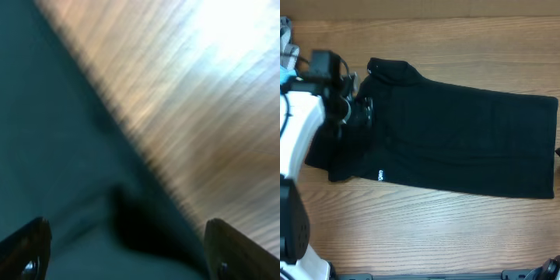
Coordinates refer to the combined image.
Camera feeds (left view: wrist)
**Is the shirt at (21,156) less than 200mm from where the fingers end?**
Yes

